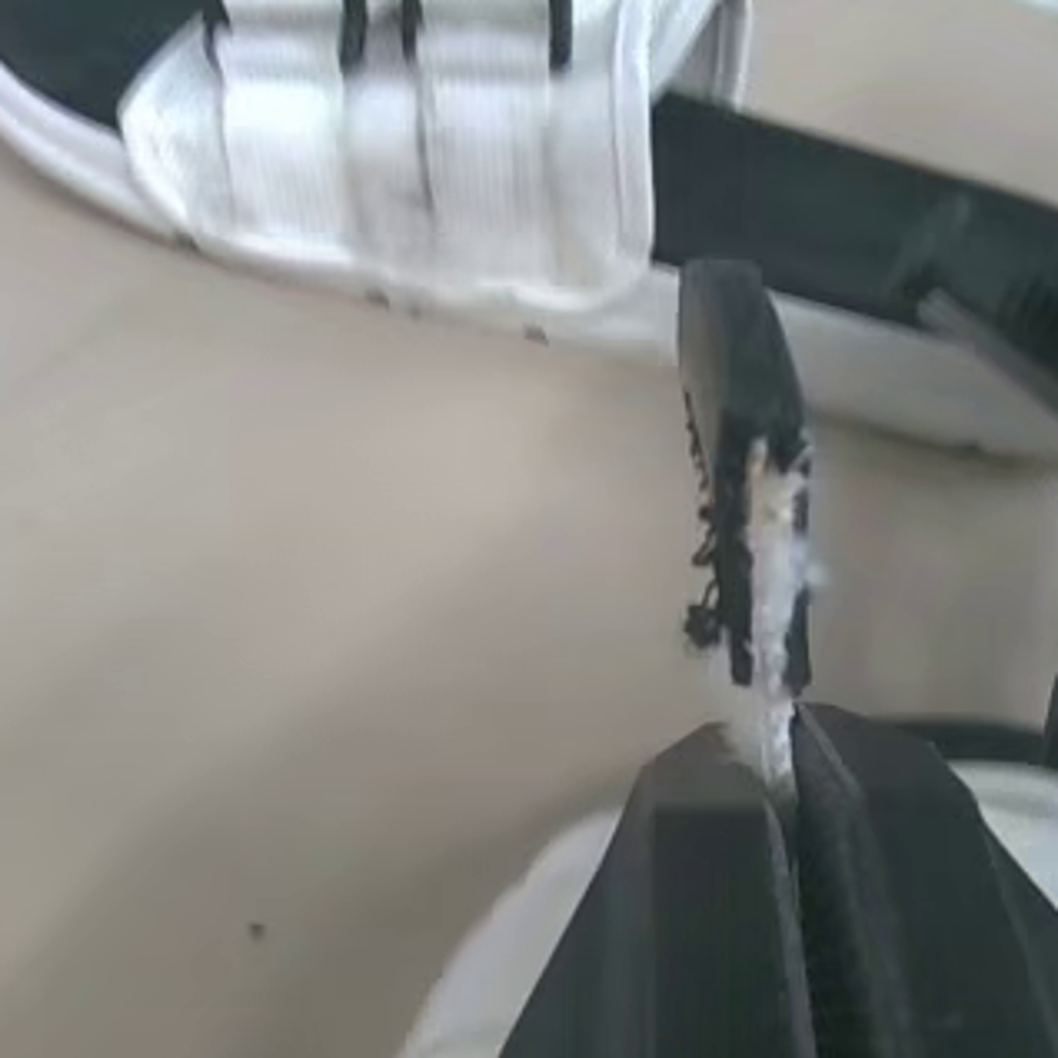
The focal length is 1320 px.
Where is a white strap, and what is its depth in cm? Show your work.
Pixel: (467, 171)
Edges: (124, 116), (647, 116)
Apparent size = 647 − 124 = 523 px
Physical size ≈ 9.4 cm
Depth = focal length × physical size / apparent size = 1320 × 9.4 / 523 = 23.7 cm
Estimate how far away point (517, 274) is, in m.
0.250
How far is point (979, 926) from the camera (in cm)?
6.6
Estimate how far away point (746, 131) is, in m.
0.274
